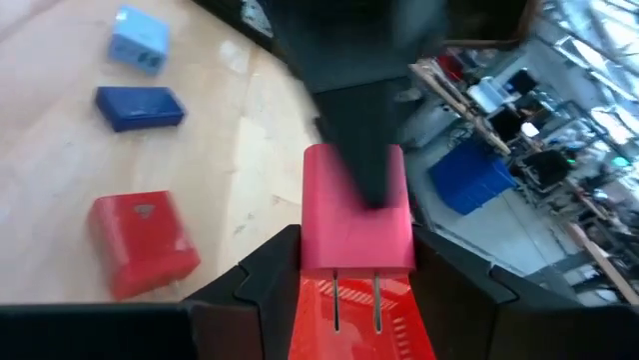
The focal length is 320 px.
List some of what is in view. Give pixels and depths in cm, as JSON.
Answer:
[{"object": "pink-red plug block", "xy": [355, 225], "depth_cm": 9.0}]

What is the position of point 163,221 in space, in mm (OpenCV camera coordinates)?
(-97, 25, 199)

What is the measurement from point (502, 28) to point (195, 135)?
0.257 m

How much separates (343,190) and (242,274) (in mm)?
38

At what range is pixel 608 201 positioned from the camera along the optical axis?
12.659 feet

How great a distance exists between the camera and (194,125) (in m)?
0.312

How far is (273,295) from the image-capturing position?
67 millimetres

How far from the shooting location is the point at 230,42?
46.7 centimetres

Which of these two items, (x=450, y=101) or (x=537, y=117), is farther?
(x=537, y=117)

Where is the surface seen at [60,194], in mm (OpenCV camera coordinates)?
(-160, 8, 197)

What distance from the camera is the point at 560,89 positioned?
14.337 feet

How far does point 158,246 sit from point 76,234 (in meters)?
0.050

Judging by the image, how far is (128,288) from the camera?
17.4cm

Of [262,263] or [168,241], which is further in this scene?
[168,241]

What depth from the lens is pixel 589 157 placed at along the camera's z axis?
13.303ft

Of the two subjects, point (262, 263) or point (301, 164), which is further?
point (301, 164)

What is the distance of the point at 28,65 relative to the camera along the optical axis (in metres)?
0.238

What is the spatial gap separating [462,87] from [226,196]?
304.0cm
